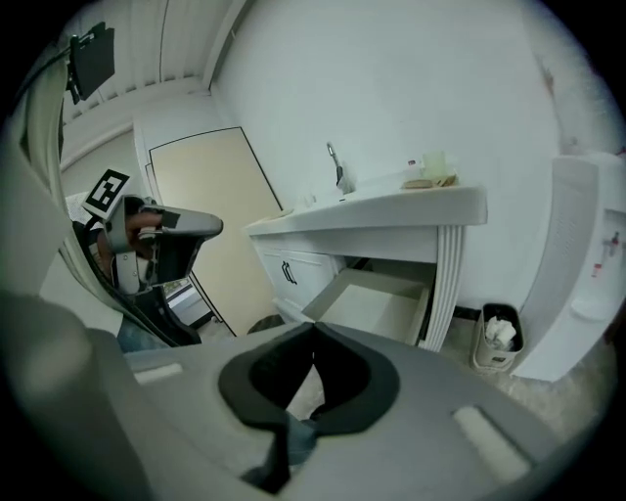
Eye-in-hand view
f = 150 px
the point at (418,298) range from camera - 12.4 in
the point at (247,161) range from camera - 46.9 in
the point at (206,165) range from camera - 38.4 in
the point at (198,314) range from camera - 52.2 in
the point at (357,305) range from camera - 15.6 in
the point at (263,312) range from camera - 44.2 in
